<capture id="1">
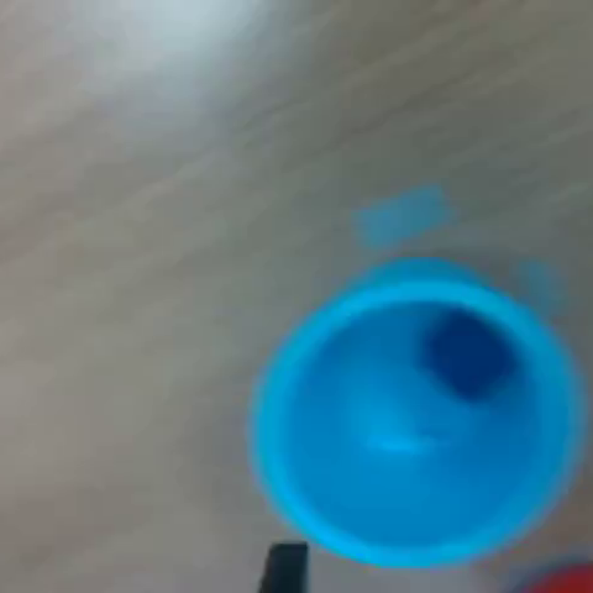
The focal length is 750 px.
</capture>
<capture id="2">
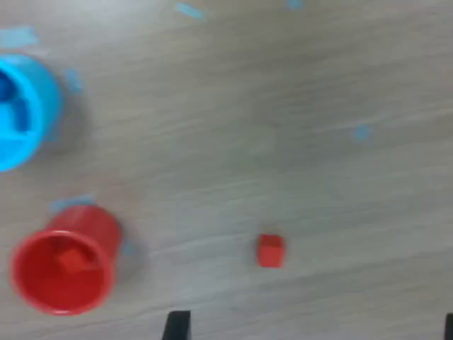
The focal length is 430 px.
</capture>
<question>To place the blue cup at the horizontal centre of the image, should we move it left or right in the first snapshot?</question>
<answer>left</answer>
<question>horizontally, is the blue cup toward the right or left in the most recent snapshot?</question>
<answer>left</answer>
